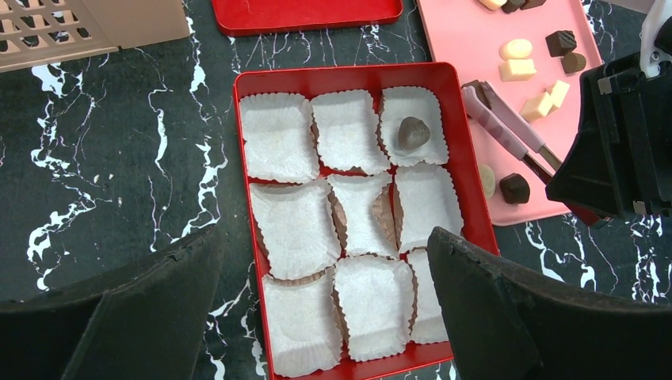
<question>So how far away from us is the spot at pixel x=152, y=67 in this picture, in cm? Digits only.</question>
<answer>31.9</answer>
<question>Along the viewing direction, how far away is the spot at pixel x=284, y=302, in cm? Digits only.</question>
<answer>29.9</answer>
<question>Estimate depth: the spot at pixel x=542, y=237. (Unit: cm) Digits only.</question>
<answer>36.5</answer>
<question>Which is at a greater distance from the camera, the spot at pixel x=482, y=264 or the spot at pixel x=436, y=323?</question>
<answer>spot at pixel x=436, y=323</answer>
